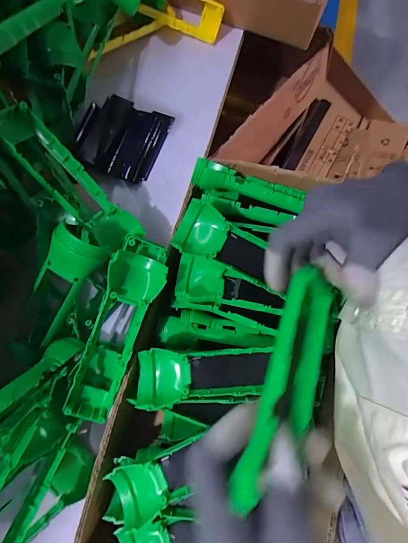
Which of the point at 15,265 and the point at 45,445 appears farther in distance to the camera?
the point at 15,265

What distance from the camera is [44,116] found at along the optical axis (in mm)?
376

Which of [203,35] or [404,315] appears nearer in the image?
[404,315]

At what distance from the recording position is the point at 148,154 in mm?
389

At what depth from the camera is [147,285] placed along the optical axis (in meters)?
0.313

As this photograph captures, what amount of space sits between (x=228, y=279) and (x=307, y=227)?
0.110 m

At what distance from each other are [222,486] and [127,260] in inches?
7.89

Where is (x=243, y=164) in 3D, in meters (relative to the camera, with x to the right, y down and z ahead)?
(0.045, -0.121, 0.365)

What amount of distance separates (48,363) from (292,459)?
22.7 centimetres

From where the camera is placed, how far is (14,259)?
353 mm

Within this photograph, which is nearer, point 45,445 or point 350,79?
point 45,445

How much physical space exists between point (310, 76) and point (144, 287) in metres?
0.442

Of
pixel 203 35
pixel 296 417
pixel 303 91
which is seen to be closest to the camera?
pixel 296 417

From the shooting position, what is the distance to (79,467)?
33.5 cm

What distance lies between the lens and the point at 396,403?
7.53 inches

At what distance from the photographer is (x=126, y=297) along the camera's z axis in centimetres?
30.8

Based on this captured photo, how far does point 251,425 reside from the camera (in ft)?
0.663

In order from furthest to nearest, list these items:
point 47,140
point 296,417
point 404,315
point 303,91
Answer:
point 303,91 → point 47,140 → point 296,417 → point 404,315

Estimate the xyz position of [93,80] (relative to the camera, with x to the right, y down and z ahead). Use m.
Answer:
(-0.134, -0.233, 0.393)

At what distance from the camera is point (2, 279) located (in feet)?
1.168

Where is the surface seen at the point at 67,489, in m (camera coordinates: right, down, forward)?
(-0.138, 0.220, 0.325)

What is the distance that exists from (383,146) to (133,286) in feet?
2.017

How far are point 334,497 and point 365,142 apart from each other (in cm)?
66.4
